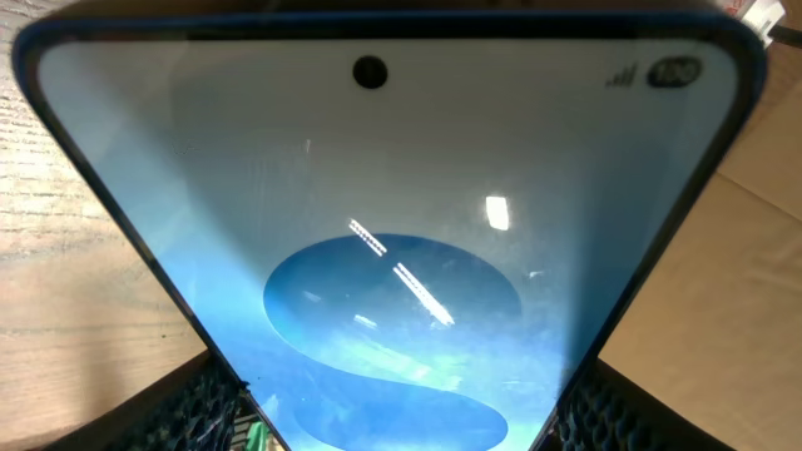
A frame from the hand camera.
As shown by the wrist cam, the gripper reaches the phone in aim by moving up.
